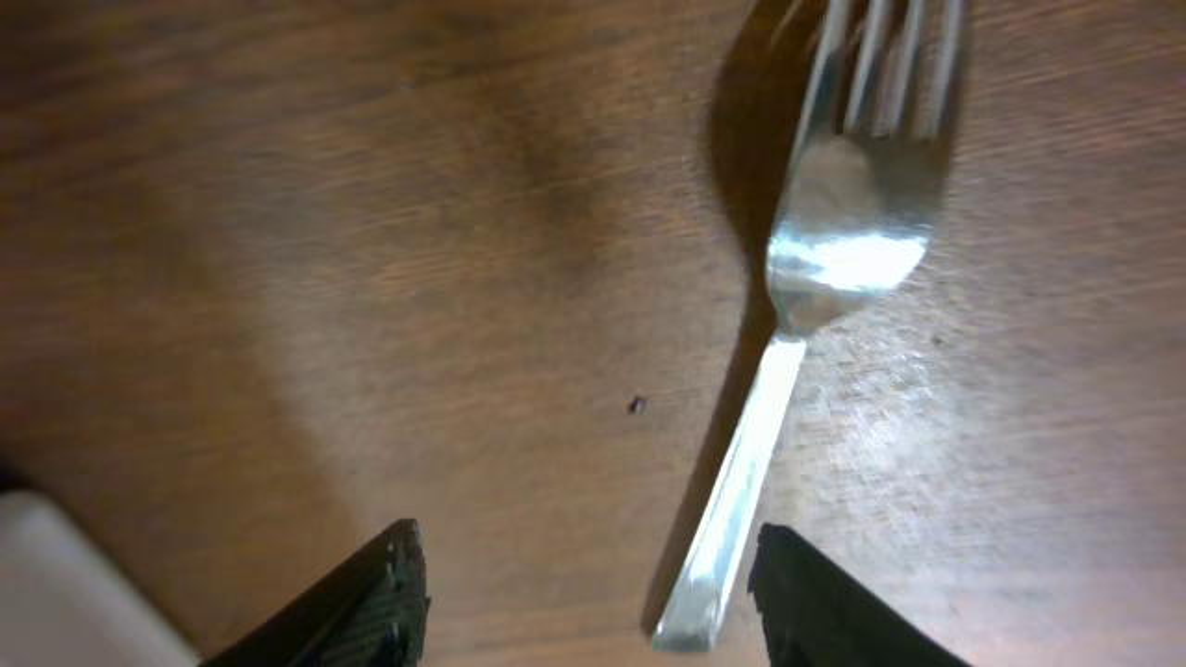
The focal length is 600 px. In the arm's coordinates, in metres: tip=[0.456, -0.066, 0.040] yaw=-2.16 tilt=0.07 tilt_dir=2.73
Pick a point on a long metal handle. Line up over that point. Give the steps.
Long metal handle: at (693, 614)
Spot straight below the gripper: (585, 383)
Error right in the picture ≈ 0.032 m
Error up in the picture ≈ -0.082 m
Picture right, in the arm's axes = (cos(yaw), sin(yaw)) = (cos(-2.16), sin(-2.16)) = (-0.556, -0.831)
Picture up, in the arm's axes = (-sin(yaw), cos(yaw)) = (0.831, -0.556)
Move = error right × picture right + error up × picture up = 0.032 × (-0.556, -0.831) + (-0.082) × (0.831, -0.556) = (-0.086, 0.019) m
Target = tip + move = (0.456, -0.066) + (-0.086, 0.019) = (0.370, -0.047) m
Length of the move = √((-0.086)² + 0.019²) = 0.088 m
Lined up already (within 0.02 m)? 0.088 ≥ 0.02, so no
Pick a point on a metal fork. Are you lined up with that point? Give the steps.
Metal fork: at (862, 193)
Spot straight below the gripper: (585, 383)
Error right in the picture ≈ 0.049 m
Error up in the picture ≈ 0.047 m
Picture right, in the arm's axes = (cos(yaw), sin(yaw)) = (cos(-2.16), sin(-2.16)) = (-0.556, -0.831)
Picture up, in the arm's axes = (-sin(yaw), cos(yaw)) = (0.831, -0.556)
Move = error right × picture right + error up × picture up = 0.049 × (-0.556, -0.831) + 0.047 × (0.831, -0.556) = (0.012, -0.067) m
Target = tip + move = (0.456, -0.066) + (0.012, -0.067) = (0.468, -0.133) m
Length of the move = √(0.012² + (-0.067)²) = 0.068 m
Lined up (within 0.02 m)? 0.068 ≥ 0.02, so no
